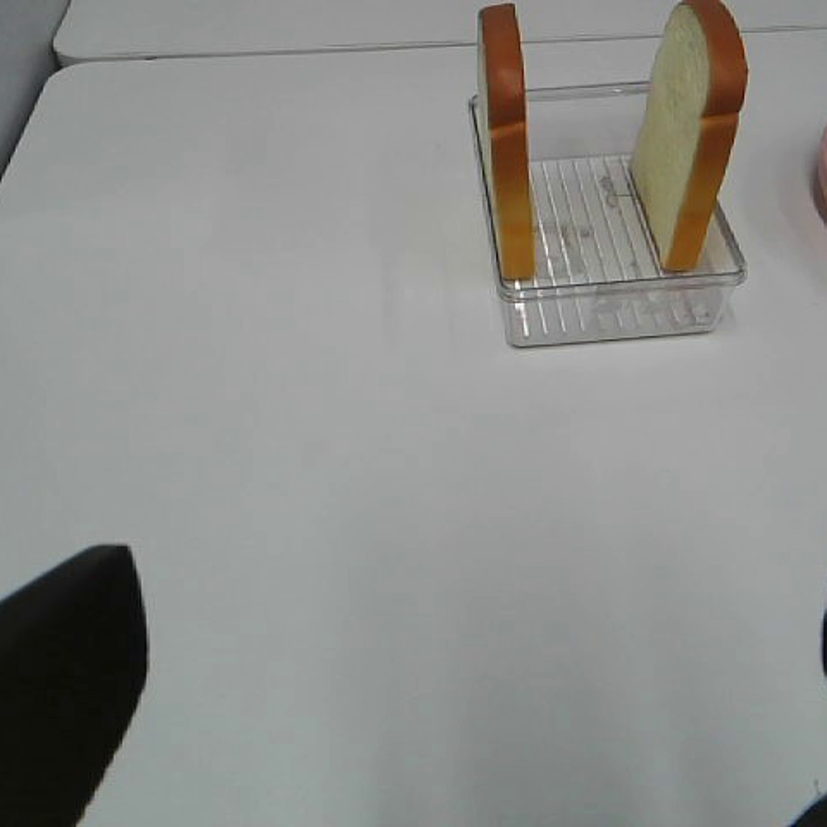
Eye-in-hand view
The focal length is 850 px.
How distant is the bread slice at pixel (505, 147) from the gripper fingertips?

approx. 36.1 cm

